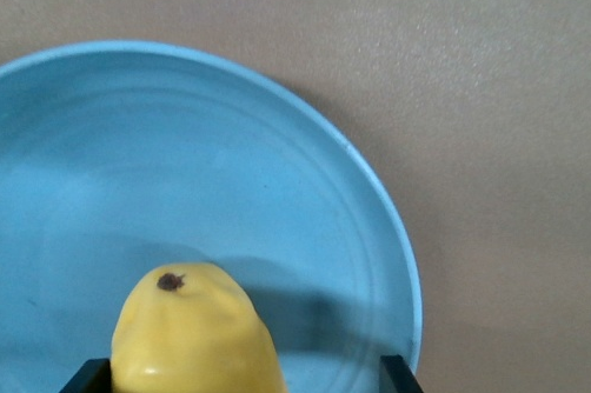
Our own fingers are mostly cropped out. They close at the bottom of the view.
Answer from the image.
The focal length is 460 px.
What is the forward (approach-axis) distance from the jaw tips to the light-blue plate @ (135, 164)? 0.5 in
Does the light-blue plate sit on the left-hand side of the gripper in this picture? yep
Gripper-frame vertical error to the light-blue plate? up by 3.0 in
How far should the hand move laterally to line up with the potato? left by 0.5 in
